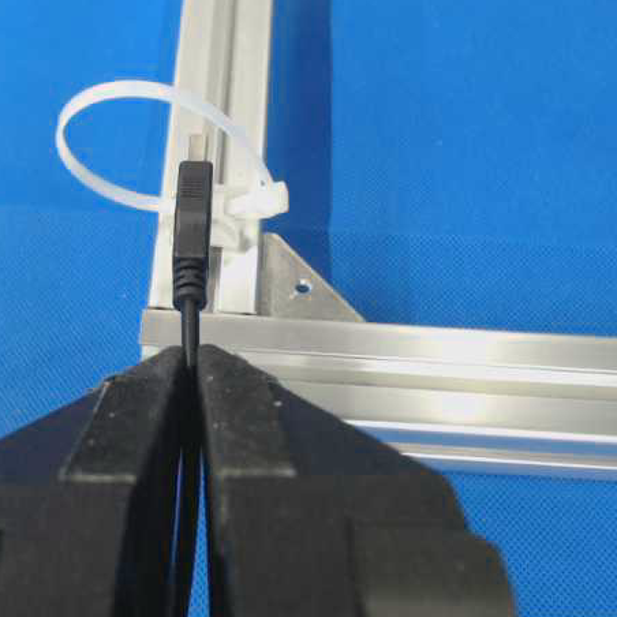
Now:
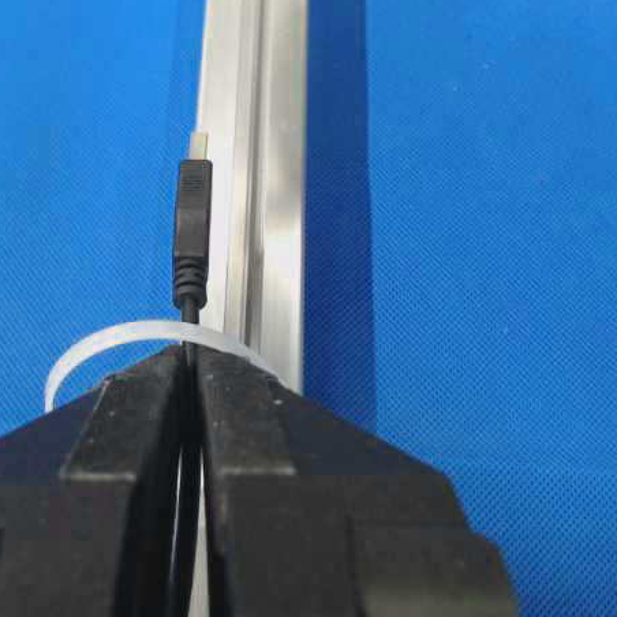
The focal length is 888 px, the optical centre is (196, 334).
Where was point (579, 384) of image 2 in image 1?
[496, 184]
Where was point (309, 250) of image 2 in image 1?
[277, 89]
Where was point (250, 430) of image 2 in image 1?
on the gripper
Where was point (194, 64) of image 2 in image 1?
out of view
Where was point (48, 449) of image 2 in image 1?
on the gripper
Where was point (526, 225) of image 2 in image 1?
[457, 71]
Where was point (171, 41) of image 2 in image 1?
out of view
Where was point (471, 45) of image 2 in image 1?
out of view
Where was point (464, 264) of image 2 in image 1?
[405, 98]
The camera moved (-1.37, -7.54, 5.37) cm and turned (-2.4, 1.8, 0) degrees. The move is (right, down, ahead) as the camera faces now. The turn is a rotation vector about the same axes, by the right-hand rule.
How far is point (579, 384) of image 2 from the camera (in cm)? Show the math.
Same point in image 1: (496, 184)
Lens distortion: small
Corrected for the turn = (496, 184) rotated by (2.4, -1.8, 0) degrees = (467, 147)
Disparity in y = 147 − 384 = -237 px
Pixels from centre = 147 − 334 = -187 px
Depth = (focal length × move down − pixels from centre × move ahead) / disparity = (888 × (-7.54) − (-187) × 5.37) / (-237) = (-6695.52 − (-1004.19)) / (-237) = -5691.33 / (-237) = 24.0 cm
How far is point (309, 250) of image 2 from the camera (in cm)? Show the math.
Same point in image 1: (277, 89)
Lens distortion: small
Corrected for the turn = (277, 89) rotated by (2.4, -1.8, 0) degrees = (250, 49)
Disparity in y = 49 − 250 = -201 px
Pixels from centre = 49 − 334 = -285 px
Depth = (focal length × move down − pixels from centre × move ahead) / disparity = (888 × (-7.54) − (-285) × 5.37) / (-201) = (-6695.52 − (-1530.45)) / (-201) = -5165.07 / (-201) = 25.7 cm
